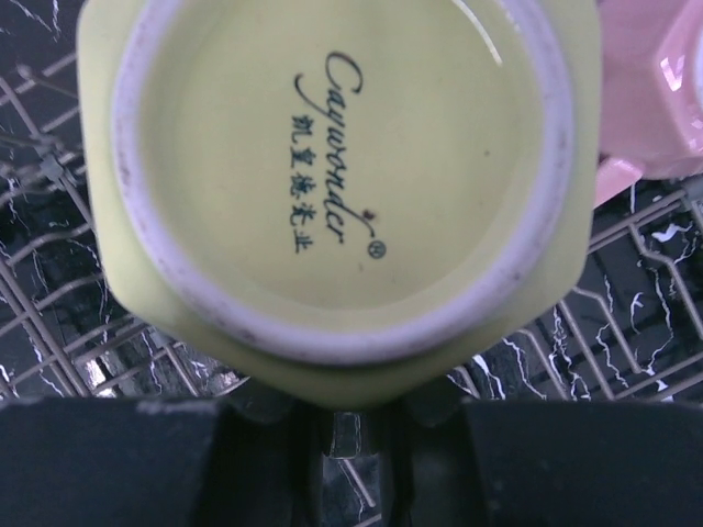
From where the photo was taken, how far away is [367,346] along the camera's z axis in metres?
0.068

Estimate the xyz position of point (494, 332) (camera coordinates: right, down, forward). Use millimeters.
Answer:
(24, 11, 75)

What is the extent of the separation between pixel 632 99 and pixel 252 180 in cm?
12.6

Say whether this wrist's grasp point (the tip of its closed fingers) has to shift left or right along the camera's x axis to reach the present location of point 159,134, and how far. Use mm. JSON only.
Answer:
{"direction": "left", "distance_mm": 29}

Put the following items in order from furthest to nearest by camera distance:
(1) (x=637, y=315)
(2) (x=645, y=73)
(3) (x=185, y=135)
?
(1) (x=637, y=315)
(2) (x=645, y=73)
(3) (x=185, y=135)

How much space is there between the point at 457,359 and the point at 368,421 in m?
0.027

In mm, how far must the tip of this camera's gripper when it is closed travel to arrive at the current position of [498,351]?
172

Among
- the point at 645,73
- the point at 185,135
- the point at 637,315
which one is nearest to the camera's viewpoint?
the point at 185,135

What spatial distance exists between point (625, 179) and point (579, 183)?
0.330 feet

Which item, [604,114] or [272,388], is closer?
[272,388]

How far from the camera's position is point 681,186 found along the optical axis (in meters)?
0.256

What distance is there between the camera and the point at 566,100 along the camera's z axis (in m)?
0.069

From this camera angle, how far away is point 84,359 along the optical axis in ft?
0.970

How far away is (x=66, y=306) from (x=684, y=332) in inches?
16.39

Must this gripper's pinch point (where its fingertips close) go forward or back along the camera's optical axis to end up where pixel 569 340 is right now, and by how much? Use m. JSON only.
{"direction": "forward", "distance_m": 0.134}

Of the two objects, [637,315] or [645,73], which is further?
[637,315]

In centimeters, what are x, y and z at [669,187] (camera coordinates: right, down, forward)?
(19.9, -5.1, 26.9)

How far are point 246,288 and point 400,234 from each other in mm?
26

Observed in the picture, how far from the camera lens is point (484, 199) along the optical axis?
7.1 cm

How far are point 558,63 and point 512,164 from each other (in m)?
0.017

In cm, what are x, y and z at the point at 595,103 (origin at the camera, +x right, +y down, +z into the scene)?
(4.2, -2.9, 7.4)

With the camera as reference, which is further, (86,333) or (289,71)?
(86,333)

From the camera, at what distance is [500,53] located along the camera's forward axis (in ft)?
0.228

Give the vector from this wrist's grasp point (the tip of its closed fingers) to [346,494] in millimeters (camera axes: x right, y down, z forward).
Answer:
(-5, 139, 151)

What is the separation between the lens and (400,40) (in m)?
0.070

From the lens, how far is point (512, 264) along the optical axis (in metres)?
0.070

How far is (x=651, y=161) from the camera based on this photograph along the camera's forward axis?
143mm
